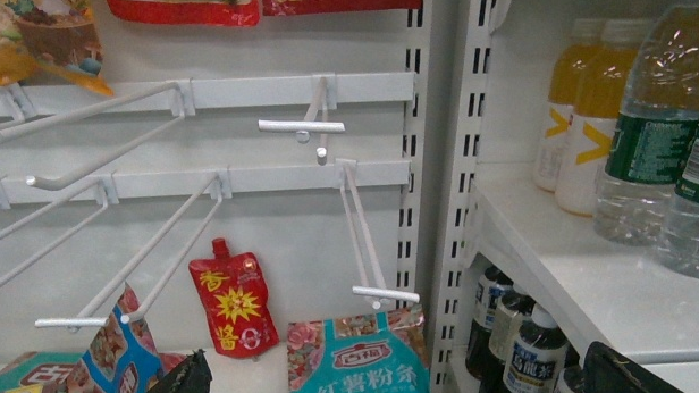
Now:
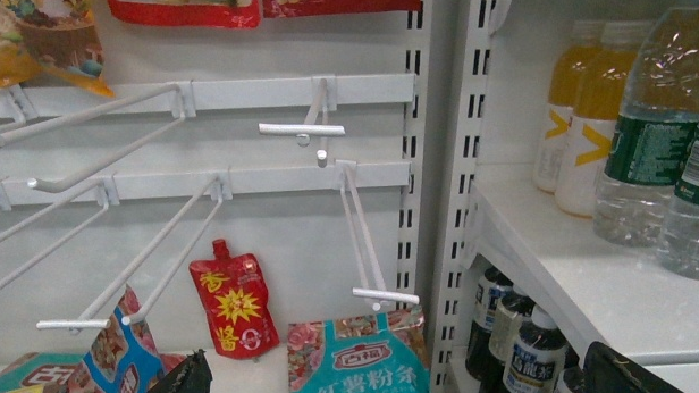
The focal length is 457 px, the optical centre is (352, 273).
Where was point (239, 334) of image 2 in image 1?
[239, 333]
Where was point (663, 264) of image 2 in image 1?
[663, 262]
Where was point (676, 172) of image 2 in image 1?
[677, 170]
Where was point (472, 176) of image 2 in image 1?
[472, 175]
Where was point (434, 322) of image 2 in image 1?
[433, 321]
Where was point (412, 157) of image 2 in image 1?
[412, 155]
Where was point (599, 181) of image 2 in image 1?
[600, 179]
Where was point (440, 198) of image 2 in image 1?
[440, 197]
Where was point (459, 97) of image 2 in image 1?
[459, 95]
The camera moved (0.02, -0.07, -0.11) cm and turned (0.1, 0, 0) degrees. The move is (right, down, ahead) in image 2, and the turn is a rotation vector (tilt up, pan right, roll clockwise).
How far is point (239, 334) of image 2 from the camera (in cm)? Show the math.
Match in image 1: (239, 333)
Lens distortion: small
Corrected for the turn = (239, 333) rotated by (-0.1, 0, 0) degrees = (239, 334)
Disparity in x = 239 - 239 = 0 px, too small to triangulate
Estimated depth ≈ 63.6 cm
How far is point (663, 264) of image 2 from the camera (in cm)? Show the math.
Match in image 1: (663, 262)
Lens distortion: small
Corrected for the turn = (663, 262) rotated by (-0.1, 0, 0) degrees = (663, 263)
Disparity in y = 263 - 264 = -1 px, too small to triangulate
Estimated depth ≈ 38.6 cm
